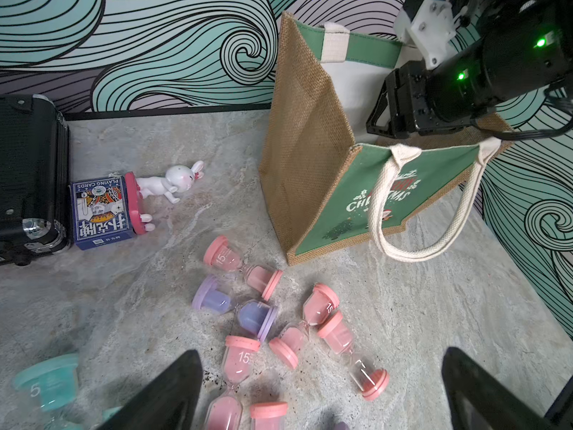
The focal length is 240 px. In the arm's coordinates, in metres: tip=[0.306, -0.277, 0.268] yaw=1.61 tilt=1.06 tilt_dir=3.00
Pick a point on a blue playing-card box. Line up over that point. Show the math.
Blue playing-card box: pixel (101, 208)
Where the gripper would land: (259, 374)
Offset right in the image ~ -0.232 m
Offset up in the image ~ 0.177 m
Image right, in the arm's axes = (cos(yaw), sin(yaw)) = (cos(1.61), sin(1.61)) = (-0.039, 0.999)
Image up, in the arm's axes = (-sin(yaw), cos(yaw)) = (-0.999, -0.039)
Move = offset right * image right + offset up * image up = -0.232 * (-0.039, 0.999) + 0.177 * (-0.999, -0.039) = (-0.168, -0.239) m
Target = tip + move = (0.306, -0.277) + (-0.168, -0.239) = (0.138, -0.516) m
Length of the move = sqrt((-0.168)**2 + (-0.239)**2) = 0.292 m
Already lined up (within 0.02 m)? 0.292 >= 0.02, so no
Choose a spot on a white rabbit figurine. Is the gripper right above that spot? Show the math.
White rabbit figurine: pixel (175, 182)
Where the gripper would land: (259, 374)
Offset right in the image ~ -0.154 m
Offset up in the image ~ 0.227 m
Image right, in the arm's axes = (cos(yaw), sin(yaw)) = (cos(1.61), sin(1.61)) = (-0.039, 0.999)
Image up, in the arm's axes = (-sin(yaw), cos(yaw)) = (-0.999, -0.039)
Move = offset right * image right + offset up * image up = -0.154 * (-0.039, 0.999) + 0.227 * (-0.999, -0.039) = (-0.221, -0.163) m
Target = tip + move = (0.306, -0.277) + (-0.221, -0.163) = (0.085, -0.440) m
Length of the move = sqrt((-0.221)**2 + (-0.163)**2) = 0.275 m
Lined up (within 0.02 m)? 0.275 >= 0.02, so no
